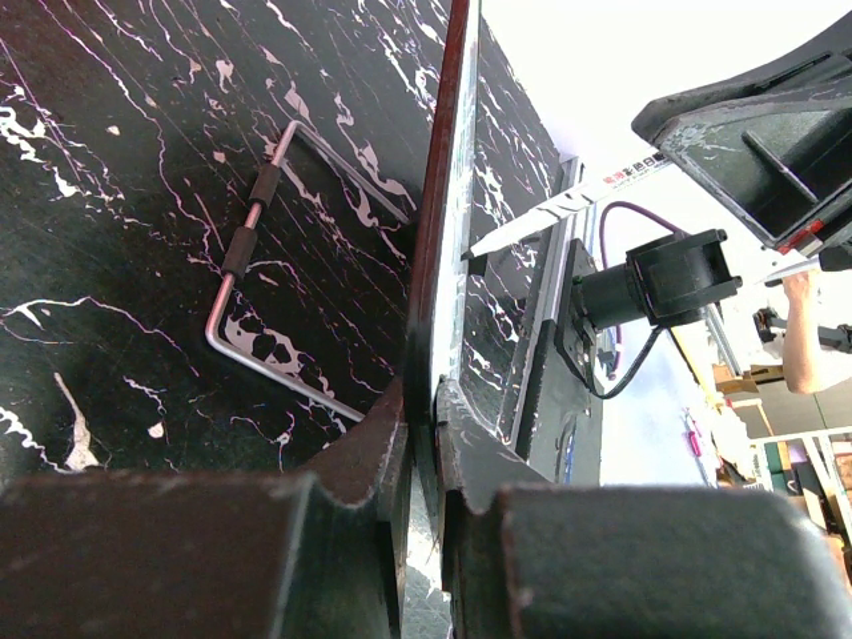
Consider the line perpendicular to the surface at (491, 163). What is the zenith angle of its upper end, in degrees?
0 degrees.
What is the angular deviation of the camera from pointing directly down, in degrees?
55 degrees.
